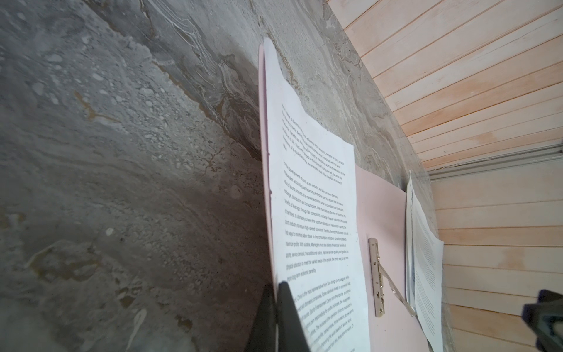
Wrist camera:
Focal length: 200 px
the point at 137,175 or the point at 76,283 in front ... the point at 76,283
depth at the point at 506,69 ... 454 millimeters
d_depth(the point at 399,316, the point at 318,128) ... 70 millimeters
the point at 311,214 distance to camera ... 181 millimeters
camera-to-point at 103,12 distance ... 113 millimeters
line length the point at 311,214 to the point at 76,283 ... 154 millimeters
